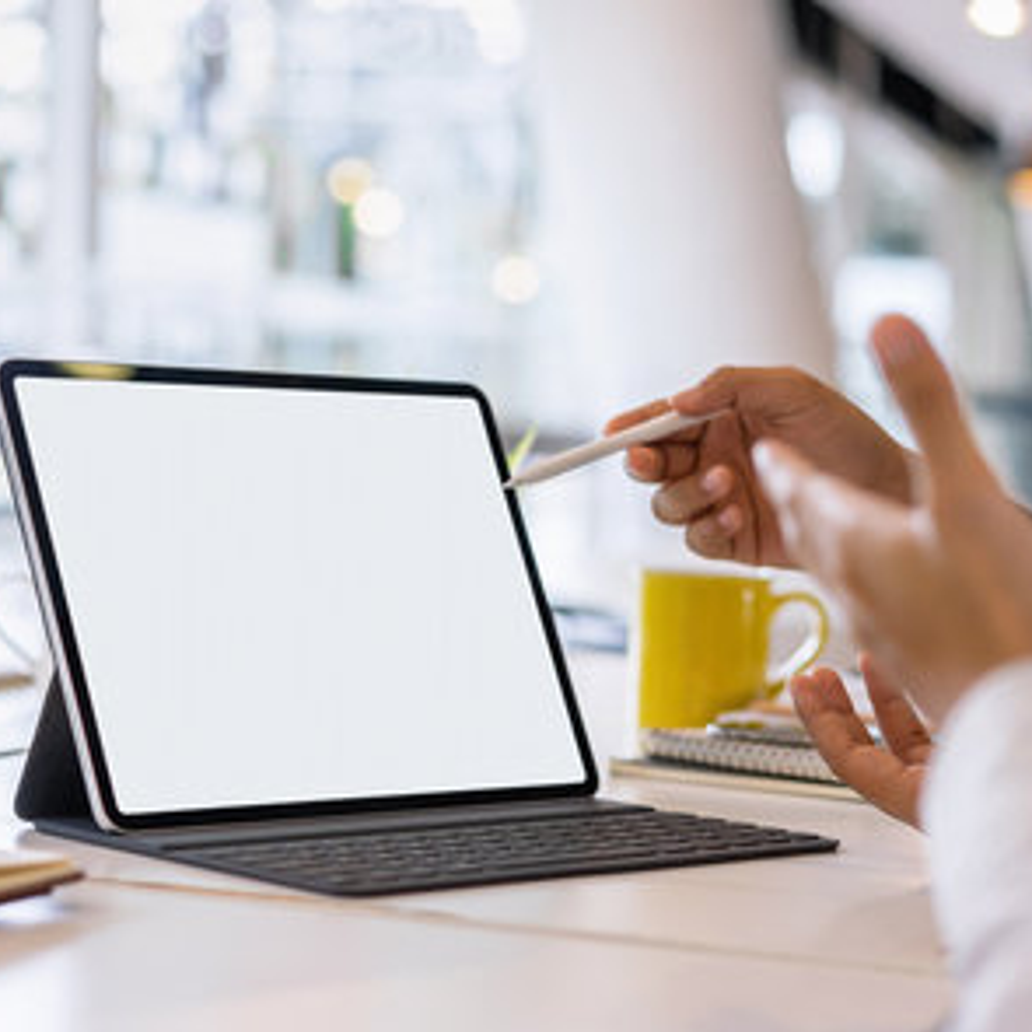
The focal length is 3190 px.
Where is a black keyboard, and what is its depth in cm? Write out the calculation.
Position in the image: (502, 851)
Edge pixels: (180, 858), (823, 837)
Apparent span = √((823 - 180)² + (858 - 837)²) = 643 px
Real span ≈ 25.9 cm
Depth = focal length × real span / apparent span = 3190 × 25.9 / 643 = 128.5 cm
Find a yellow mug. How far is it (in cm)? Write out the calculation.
Position in the image: (711, 645)
Edge pixels: (638, 669), (823, 610)
Apparent span = √((823 - 638)² + (669 - 610)²) = 194 px
Real span ≈ 9.8 cm
Depth = focal length × real span / apparent span = 3190 × 9.8 / 194 = 161.1 cm
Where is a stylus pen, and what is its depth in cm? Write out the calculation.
Position in the image: (603, 449)
Edge pixels: (505, 484), (715, 418)
Apparent span = √((715 - 505)² + (484 - 418)²) = 220 px
Real span ≈ 9.7 cm
Depth = focal length × real span / apparent span = 3190 × 9.7 / 220 = 140.6 cm
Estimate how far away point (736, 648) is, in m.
1.634
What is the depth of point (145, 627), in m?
1.334
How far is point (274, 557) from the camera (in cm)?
138.8
